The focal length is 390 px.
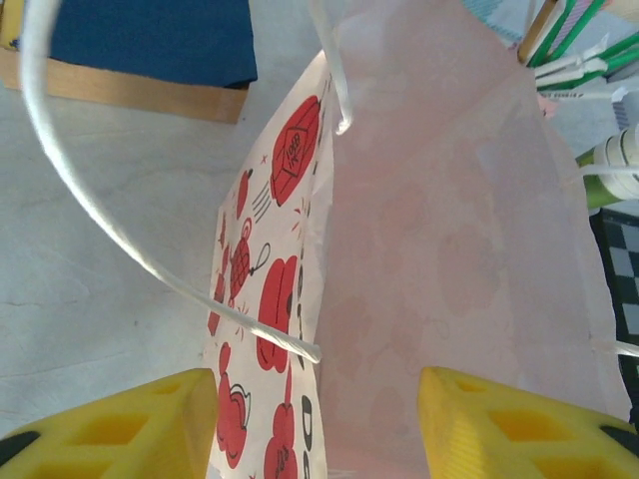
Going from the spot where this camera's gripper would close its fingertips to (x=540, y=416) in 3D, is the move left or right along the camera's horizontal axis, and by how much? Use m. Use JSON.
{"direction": "right", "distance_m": 0.039}

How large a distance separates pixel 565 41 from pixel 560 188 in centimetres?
38.3

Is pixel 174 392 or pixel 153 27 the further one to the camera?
pixel 153 27

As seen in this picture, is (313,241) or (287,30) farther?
(287,30)

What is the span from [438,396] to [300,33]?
0.510 m

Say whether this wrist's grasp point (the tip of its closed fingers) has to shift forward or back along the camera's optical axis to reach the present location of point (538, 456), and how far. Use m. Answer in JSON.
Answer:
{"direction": "back", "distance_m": 0.036}

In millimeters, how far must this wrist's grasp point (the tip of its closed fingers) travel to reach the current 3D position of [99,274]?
297

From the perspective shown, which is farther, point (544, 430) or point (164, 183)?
point (164, 183)

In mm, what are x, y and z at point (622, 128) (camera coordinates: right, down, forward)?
(589, -215, 741)

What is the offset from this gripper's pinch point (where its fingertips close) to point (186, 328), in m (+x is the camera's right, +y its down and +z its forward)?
(-0.113, 0.042, 0.250)

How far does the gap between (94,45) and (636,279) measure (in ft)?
2.355

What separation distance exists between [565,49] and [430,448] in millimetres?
567

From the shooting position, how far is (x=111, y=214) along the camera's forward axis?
0.338 metres

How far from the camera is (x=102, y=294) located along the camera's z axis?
1.066 feet

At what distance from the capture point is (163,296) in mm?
343

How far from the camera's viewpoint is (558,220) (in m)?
0.217

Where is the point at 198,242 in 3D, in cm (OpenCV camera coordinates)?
(-10.9, 0.2, 36.9)

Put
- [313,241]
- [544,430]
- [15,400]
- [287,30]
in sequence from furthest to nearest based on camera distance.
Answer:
[287,30] > [15,400] > [313,241] > [544,430]

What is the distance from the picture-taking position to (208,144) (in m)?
0.401

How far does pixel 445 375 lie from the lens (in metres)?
0.082

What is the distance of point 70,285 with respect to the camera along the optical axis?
1.043 ft

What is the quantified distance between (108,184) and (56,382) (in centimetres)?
16.9

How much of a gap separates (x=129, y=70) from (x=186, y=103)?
0.057 metres

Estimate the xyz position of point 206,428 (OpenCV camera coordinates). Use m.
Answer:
(-0.024, 0.041, 0.085)

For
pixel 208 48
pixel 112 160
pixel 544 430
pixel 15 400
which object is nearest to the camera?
pixel 544 430

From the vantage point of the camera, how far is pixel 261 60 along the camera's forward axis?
0.457m

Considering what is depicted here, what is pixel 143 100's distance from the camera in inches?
14.48
